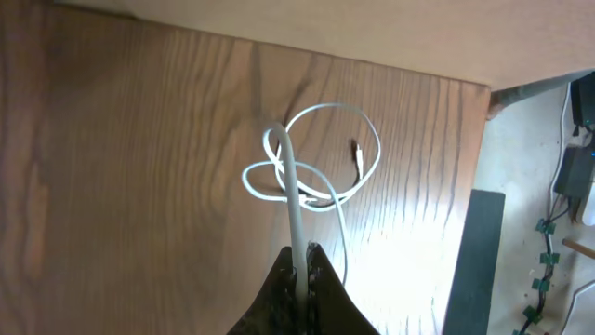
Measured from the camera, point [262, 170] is thirteen inches away.
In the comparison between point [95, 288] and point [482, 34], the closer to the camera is point [482, 34].
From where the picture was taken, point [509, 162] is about forty-nine inches away.
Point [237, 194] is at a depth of thirteen inches.
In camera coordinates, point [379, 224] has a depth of thirteen inches.
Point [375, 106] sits thirteen inches from the camera.
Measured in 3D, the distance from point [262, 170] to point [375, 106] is five inches.
